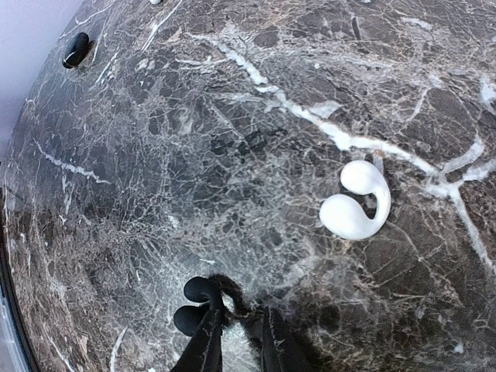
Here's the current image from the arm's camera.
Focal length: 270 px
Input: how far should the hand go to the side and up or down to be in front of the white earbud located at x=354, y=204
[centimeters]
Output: 3.7 centimetres right, then 4.7 centimetres up
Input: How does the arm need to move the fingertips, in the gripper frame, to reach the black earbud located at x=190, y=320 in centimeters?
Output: 2.2 centimetres left, then 0.9 centimetres down, then 0.6 centimetres forward
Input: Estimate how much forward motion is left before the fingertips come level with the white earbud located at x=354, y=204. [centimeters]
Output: approximately 0.9 centimetres
